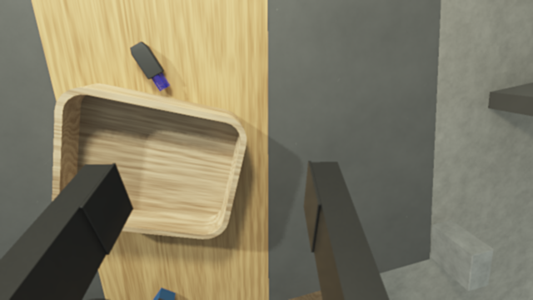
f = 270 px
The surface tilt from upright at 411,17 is 90°.
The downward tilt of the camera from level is 69°.
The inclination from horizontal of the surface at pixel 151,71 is 1°.
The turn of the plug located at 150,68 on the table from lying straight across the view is 62°.
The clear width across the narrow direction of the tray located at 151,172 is 132mm.
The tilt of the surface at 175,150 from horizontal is 0°.
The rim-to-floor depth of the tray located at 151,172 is 35mm.
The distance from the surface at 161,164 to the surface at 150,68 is 105mm.
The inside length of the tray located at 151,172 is 163mm.
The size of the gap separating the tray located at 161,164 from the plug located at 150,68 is 6mm.
